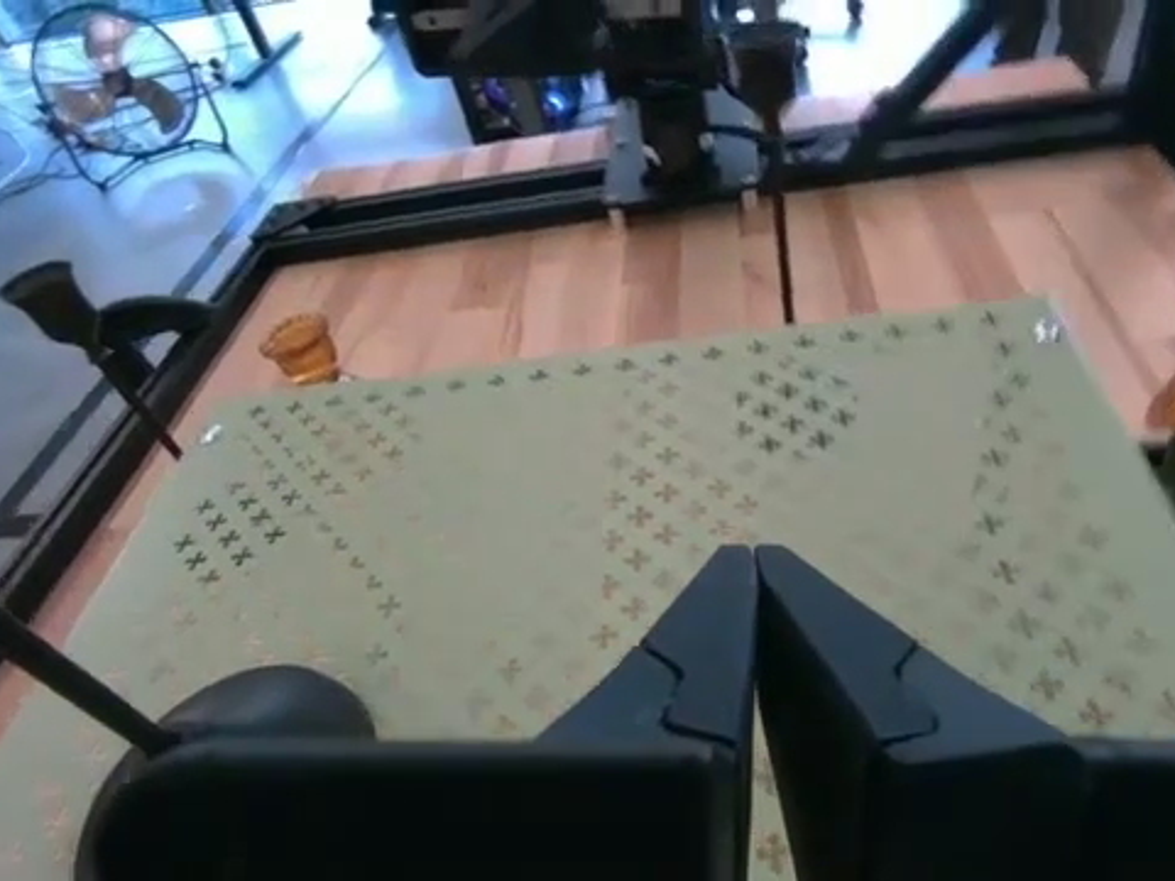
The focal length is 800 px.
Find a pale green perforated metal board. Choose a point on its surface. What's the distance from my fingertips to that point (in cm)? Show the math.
Where the fingertips would meet: at (756, 586), depth ≈ 11.0 cm
Pale green perforated metal board: at (429, 537), depth ≈ 24.8 cm
Forward = object depth - fingertip depth = 24.8 - 11.0 = 13.8 cm
Right of the fingertips ≈ -9.0 cm
Down from the fingertips ≈ 0.9 cm
Straight-line distance = √(forward² + right² + down²) = √(13.8² + (-9.0)² + 0.9²) = 16.5 cm
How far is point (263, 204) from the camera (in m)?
3.024
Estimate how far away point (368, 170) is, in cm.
81.5
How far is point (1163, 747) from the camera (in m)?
0.035
